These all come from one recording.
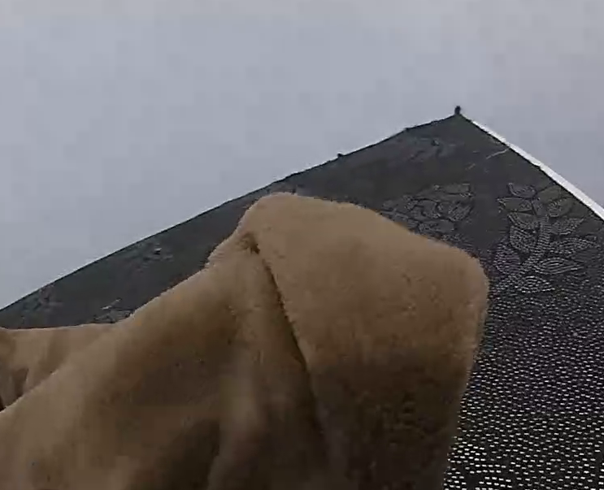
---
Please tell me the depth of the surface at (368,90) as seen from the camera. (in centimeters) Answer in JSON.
{"value_cm": 58.5}
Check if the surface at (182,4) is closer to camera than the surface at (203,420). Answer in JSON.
{"value": false}
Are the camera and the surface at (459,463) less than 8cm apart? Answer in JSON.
{"value": false}
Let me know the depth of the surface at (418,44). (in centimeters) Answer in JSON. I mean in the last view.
{"value_cm": 56.4}
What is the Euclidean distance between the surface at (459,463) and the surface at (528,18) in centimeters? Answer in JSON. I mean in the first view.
{"value_cm": 58.1}
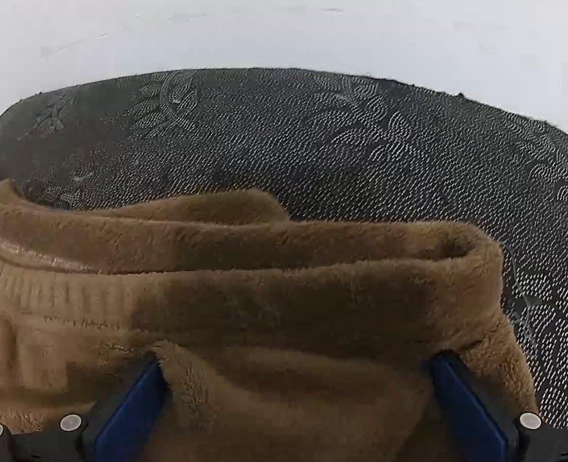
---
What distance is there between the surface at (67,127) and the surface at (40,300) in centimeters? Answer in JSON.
{"value_cm": 18.5}
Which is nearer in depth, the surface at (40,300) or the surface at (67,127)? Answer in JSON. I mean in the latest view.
{"value": "surface at (40,300)"}
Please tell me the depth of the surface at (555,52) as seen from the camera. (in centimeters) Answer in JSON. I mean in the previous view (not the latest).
{"value_cm": 58.1}
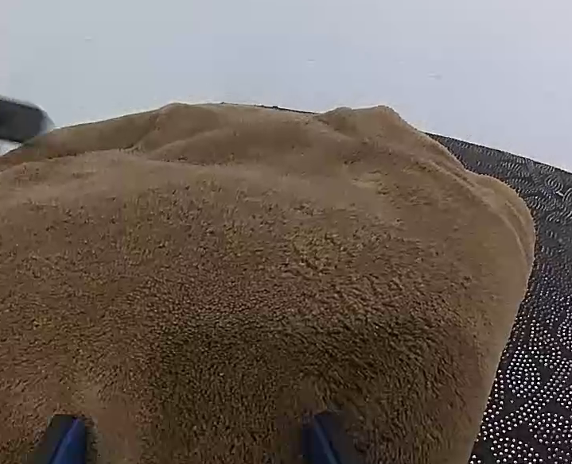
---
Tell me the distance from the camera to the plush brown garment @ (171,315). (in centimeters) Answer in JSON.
{"value_cm": 11.8}
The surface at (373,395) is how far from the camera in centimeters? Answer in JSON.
{"value_cm": 11.0}
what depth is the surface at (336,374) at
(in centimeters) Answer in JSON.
{"value_cm": 11.3}
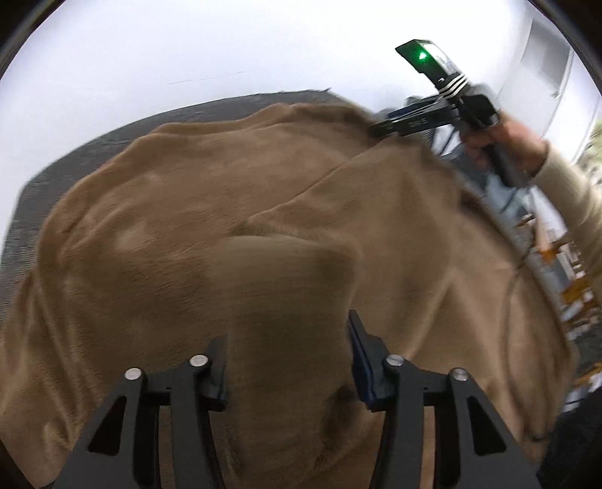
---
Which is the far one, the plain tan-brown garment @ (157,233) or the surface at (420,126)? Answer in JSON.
{"value": "surface at (420,126)"}
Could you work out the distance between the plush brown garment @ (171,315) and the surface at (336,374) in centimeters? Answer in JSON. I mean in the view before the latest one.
{"value_cm": 4.4}
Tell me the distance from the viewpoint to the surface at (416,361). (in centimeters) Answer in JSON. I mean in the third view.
{"value_cm": 11.4}
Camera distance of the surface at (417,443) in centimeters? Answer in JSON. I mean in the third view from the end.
{"value_cm": 7.9}
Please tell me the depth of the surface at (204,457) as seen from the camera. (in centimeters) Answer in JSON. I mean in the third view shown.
{"value_cm": 10.0}
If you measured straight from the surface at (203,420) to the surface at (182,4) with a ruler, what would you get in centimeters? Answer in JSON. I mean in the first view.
{"value_cm": 52.4}
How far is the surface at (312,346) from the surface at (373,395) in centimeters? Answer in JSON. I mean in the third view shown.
{"value_cm": 1.9}
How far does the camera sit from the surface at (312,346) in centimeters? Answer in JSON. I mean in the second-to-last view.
{"value_cm": 11.6}
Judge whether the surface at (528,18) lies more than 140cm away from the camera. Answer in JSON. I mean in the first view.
{"value": false}
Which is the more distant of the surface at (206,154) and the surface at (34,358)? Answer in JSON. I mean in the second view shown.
{"value": "surface at (206,154)"}
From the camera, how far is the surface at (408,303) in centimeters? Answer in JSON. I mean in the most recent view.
{"value_cm": 14.0}
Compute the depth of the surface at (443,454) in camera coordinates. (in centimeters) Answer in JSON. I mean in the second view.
{"value_cm": 7.3}
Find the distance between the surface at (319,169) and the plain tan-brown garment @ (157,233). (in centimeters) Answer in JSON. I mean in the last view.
{"value_cm": 15.7}
